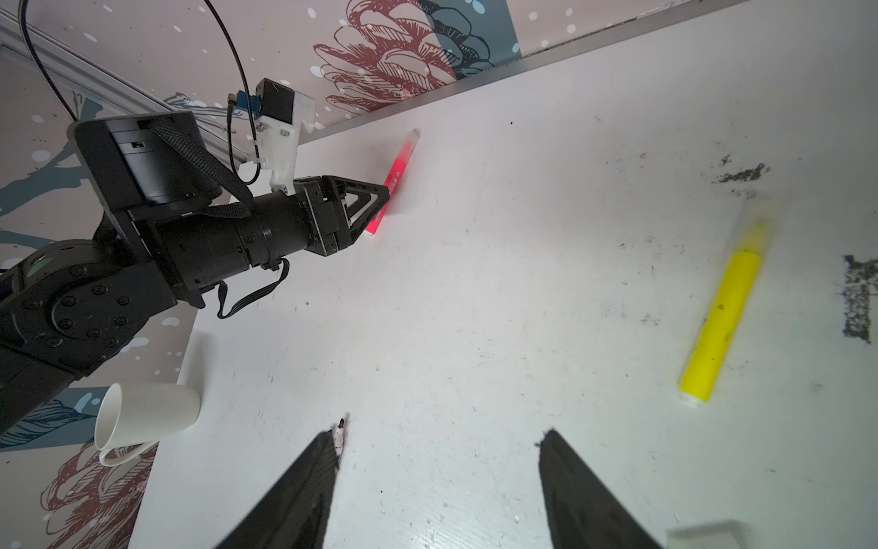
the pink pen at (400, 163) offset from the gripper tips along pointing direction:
34.0 centimetres.
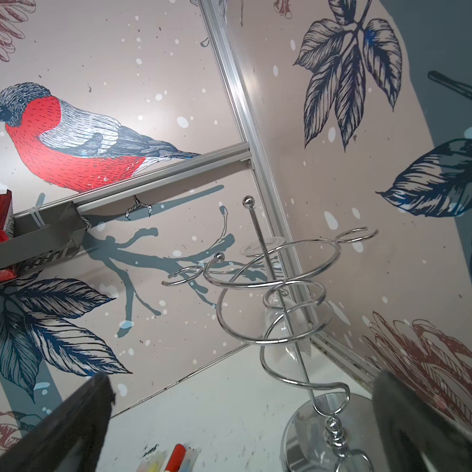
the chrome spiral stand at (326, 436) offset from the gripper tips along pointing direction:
12.4 centimetres.
